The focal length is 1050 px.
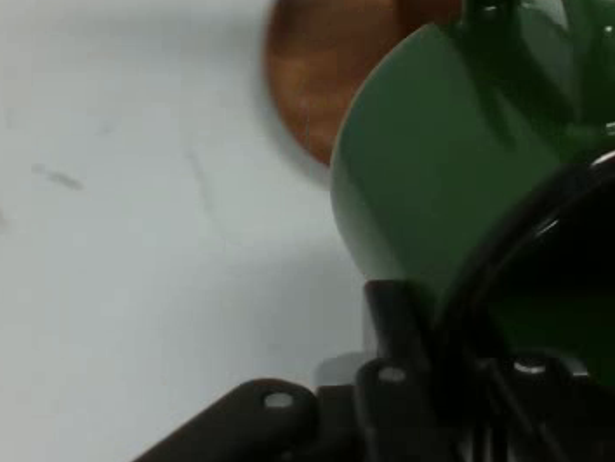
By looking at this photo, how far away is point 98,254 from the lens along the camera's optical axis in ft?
1.435

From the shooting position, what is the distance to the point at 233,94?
1.480 ft

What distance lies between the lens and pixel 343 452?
14.0 cm

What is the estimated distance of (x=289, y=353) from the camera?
0.403 m

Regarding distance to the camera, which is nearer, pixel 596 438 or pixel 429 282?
pixel 596 438

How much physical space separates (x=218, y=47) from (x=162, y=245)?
0.312 feet

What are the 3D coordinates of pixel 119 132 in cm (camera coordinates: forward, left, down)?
(45.8, 8.3, -4.3)

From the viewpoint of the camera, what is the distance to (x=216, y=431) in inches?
5.35

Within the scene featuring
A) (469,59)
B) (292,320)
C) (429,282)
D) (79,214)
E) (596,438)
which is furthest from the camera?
(79,214)

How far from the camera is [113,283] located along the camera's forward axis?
1.412ft

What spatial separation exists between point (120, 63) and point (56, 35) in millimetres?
38

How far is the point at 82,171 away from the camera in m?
0.455

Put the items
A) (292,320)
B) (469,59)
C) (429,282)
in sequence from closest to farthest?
(429,282), (469,59), (292,320)

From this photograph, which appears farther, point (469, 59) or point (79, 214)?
point (79, 214)

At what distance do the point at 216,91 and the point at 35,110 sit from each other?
86 millimetres

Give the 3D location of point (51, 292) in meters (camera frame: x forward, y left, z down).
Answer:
(0.436, 0.107, 0.026)

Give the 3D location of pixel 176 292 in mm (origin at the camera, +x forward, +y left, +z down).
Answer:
(422, 53, 25)

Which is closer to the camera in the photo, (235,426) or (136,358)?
(235,426)

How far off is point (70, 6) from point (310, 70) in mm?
137

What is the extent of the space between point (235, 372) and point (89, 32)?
18.2cm

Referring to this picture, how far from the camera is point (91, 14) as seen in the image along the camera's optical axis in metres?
0.486

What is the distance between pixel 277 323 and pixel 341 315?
0.025 meters

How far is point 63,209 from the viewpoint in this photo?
450 mm
